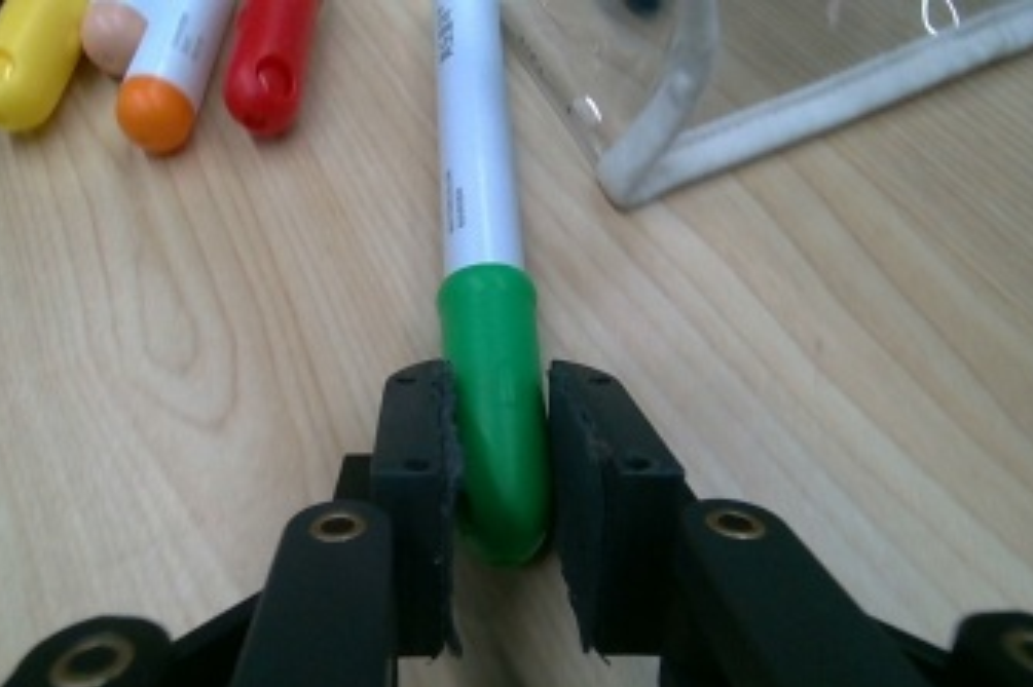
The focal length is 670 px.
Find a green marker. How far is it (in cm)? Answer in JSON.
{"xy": [485, 291], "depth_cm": 9.8}
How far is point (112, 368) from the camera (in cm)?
12.4
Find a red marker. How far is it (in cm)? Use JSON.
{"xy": [263, 69], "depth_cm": 14.0}
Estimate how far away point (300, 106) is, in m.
0.155
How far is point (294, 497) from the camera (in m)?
0.113
